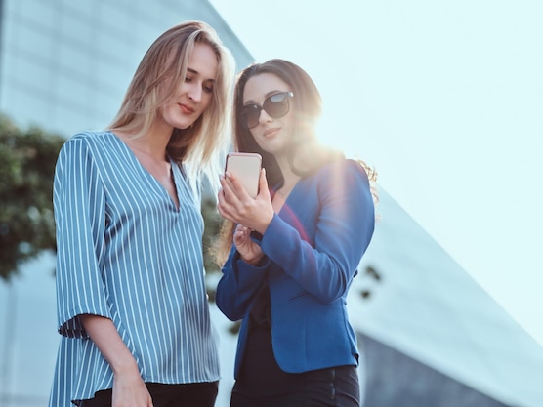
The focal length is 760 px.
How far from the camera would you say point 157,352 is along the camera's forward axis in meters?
2.21

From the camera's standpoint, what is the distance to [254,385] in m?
2.28

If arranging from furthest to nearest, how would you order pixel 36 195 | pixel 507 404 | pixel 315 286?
pixel 507 404
pixel 36 195
pixel 315 286

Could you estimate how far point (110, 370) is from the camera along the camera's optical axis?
83.0 inches

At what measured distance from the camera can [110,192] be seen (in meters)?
2.33

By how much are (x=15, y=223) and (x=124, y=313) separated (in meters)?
9.64

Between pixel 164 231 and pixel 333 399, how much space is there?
0.74 metres

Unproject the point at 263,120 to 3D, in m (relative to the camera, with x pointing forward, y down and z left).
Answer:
(2.51, -0.27, 0.03)

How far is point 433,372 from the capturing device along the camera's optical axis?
541 inches

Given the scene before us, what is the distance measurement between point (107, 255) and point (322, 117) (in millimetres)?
855

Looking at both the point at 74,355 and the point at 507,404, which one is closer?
the point at 74,355

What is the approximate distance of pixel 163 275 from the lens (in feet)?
7.64

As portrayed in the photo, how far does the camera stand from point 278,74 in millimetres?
2553

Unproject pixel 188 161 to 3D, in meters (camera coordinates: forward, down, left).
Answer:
(2.84, -0.16, 0.31)

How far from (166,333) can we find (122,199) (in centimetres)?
43

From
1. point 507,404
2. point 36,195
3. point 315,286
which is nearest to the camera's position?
point 315,286

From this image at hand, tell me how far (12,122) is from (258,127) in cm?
1020

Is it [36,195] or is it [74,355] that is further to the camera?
[36,195]

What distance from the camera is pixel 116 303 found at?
7.28 feet

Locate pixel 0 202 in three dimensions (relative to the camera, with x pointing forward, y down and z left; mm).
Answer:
(11102, -14, 3972)

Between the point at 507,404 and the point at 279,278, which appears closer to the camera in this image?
the point at 279,278

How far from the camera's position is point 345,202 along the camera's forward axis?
2303mm

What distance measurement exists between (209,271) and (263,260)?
31.3 feet
